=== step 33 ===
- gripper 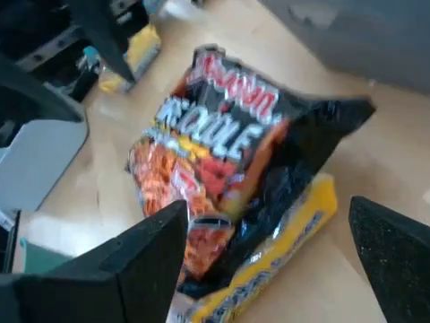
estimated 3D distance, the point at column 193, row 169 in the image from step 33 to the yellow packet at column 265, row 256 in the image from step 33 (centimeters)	5.6
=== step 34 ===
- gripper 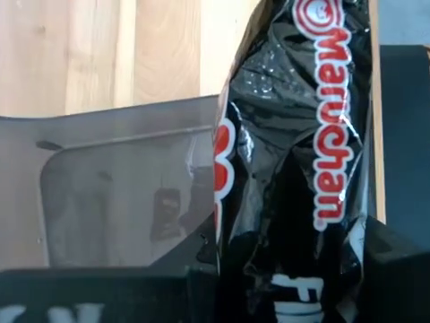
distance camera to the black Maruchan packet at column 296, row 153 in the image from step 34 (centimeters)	6.2
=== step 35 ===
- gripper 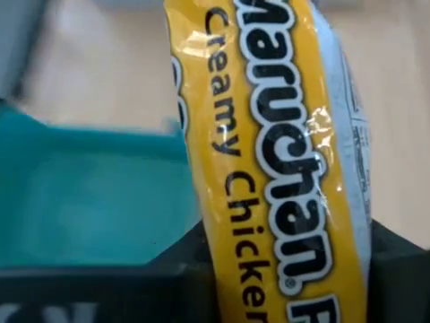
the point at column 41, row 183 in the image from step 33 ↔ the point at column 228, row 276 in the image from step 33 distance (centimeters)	44.7
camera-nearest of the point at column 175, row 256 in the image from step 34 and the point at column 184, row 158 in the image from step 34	point at column 175, row 256 in the image from step 34
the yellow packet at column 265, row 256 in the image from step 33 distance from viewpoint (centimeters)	14.5
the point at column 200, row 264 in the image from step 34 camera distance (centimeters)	6.1
